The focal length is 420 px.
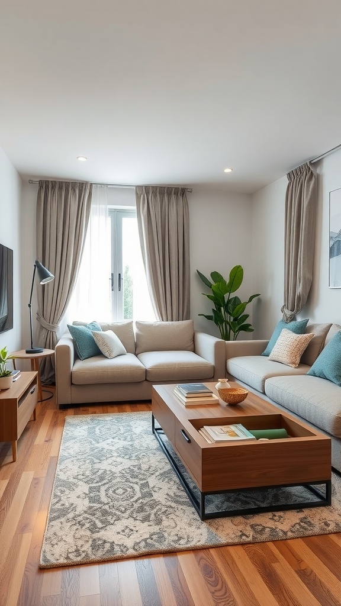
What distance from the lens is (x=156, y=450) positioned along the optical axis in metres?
2.96

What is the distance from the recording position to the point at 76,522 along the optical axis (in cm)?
202

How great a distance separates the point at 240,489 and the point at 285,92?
2.48 meters

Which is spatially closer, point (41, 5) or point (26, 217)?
point (41, 5)

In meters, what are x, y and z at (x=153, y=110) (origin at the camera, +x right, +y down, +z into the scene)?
(-0.13, -1.43, 3.12)

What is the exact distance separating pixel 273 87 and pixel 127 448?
105 inches

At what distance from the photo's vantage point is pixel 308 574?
65.0 inches

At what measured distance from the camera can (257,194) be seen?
5.56 metres

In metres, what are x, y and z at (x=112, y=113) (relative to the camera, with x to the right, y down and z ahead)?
(-0.44, -1.43, 3.17)

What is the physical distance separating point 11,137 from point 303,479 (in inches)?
136

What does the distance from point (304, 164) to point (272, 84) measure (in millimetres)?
1726

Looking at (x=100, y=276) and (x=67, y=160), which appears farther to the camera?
(x=100, y=276)

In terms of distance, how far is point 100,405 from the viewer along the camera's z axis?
428 centimetres

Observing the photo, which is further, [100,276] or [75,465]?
[100,276]

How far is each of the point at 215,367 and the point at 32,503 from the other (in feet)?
8.07

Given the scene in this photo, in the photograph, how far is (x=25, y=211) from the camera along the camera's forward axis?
5.04m

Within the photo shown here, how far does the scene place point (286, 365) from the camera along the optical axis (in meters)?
3.78

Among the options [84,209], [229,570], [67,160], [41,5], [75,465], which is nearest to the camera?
[229,570]

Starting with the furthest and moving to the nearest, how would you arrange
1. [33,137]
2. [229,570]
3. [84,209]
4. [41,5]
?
[84,209], [33,137], [41,5], [229,570]

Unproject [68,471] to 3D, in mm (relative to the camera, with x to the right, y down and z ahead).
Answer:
(-637, 1054, 2619)

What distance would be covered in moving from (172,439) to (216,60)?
2272mm

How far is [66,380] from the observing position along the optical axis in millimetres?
4020

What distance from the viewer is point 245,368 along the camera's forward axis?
388cm
